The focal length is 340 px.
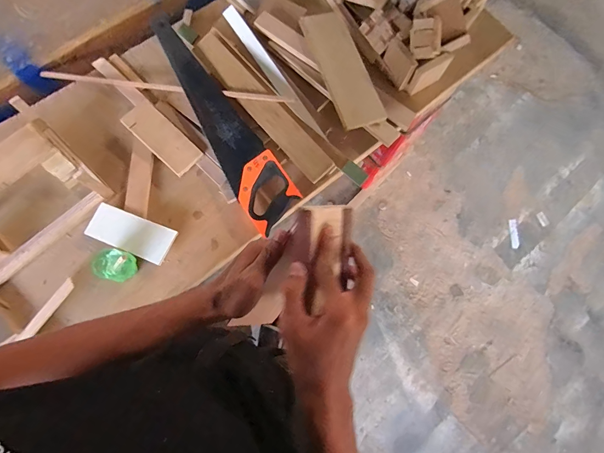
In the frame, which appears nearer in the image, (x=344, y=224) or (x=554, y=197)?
(x=344, y=224)

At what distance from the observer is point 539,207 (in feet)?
5.121

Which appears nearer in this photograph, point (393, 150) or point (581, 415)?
point (393, 150)

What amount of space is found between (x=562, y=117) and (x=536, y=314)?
911mm

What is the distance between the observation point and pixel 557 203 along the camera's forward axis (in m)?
1.619

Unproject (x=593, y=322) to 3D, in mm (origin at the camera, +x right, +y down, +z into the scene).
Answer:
(1232, 404, 1431)

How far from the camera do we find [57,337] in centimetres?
33.2

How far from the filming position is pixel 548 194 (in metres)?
1.556

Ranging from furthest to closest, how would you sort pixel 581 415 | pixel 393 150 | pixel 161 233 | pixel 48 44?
pixel 581 415
pixel 393 150
pixel 48 44
pixel 161 233

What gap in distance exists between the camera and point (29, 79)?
74.4 centimetres

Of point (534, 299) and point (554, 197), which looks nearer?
point (534, 299)

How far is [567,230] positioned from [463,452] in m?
1.041

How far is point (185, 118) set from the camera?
730 mm

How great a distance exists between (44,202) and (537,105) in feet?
6.359

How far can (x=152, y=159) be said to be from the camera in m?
0.702

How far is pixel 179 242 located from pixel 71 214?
0.208 metres

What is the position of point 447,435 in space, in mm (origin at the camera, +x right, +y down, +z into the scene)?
(582, 835, 1353)

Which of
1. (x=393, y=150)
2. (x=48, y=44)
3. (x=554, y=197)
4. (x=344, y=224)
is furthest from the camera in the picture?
(x=554, y=197)

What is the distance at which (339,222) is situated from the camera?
356mm

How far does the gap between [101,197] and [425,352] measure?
133.2cm

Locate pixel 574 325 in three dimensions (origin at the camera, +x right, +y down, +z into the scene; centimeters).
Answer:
(116.4, 42.2, 144.7)

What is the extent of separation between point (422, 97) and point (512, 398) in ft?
4.286

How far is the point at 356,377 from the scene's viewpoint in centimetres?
138.1
